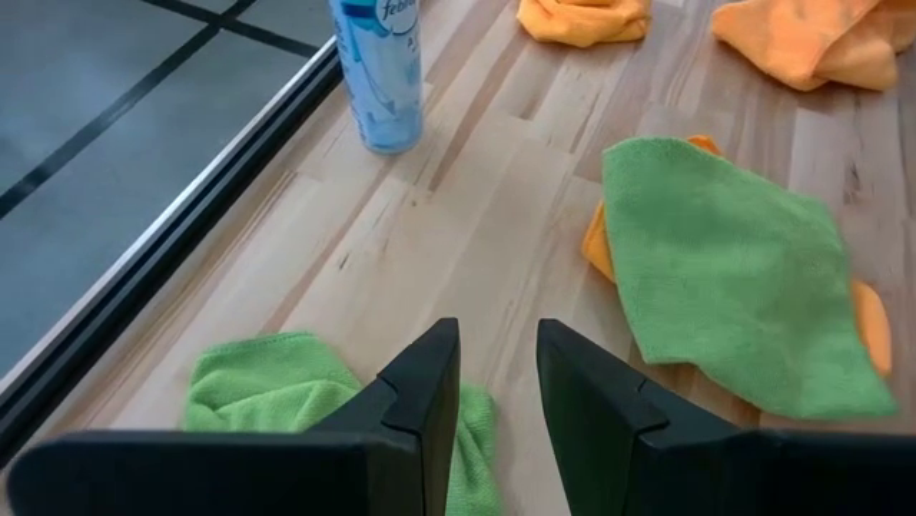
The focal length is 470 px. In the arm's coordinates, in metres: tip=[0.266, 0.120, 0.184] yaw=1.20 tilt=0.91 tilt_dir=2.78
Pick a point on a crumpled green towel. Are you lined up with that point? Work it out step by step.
Crumpled green towel: pixel (274, 396)
Going straight down, the gripper lands at: (485, 464)
Error right in the image ≈ -0.125 m
Error up in the image ≈ 0.037 m
Image right, in the arm's axes = (cos(yaw), sin(yaw)) = (cos(1.20), sin(1.20)) = (0.362, 0.932)
Image up, in the arm's axes = (-sin(yaw), cos(yaw)) = (-0.932, 0.362)
Move = error right × image right + error up × image up = -0.125 × (0.362, 0.932) + 0.037 × (-0.932, 0.362) = (-0.080, -0.103) m
New position = tip + move = (0.266, 0.120) + (-0.080, -0.103) = (0.186, 0.017) m
Distance to move = √((-0.080)² + (-0.103)²) = 0.130 m
Lined up (within 0.02 m)? 0.130 ≥ 0.02, so no
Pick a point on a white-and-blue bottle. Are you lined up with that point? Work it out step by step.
White-and-blue bottle: pixel (379, 73)
Going straight down, the gripper lands at: (485, 464)
Error right in the image ≈ -0.069 m
Error up in the image ≈ 0.245 m
Image right, in the arm's axes = (cos(yaw), sin(yaw)) = (cos(1.20), sin(1.20)) = (0.362, 0.932)
Image up, in the arm's axes = (-sin(yaw), cos(yaw)) = (-0.932, 0.362)
Move = error right × image right + error up × image up = -0.069 × (0.362, 0.932) + 0.245 × (-0.932, 0.362) = (-0.253, 0.024) m
New position = tip + move = (0.266, 0.120) + (-0.253, 0.024) = (0.013, 0.144) m
Distance to move = √((-0.253)² + 0.024²) = 0.254 m
Lined up (within 0.02 m)? 0.254 ≥ 0.02, so no
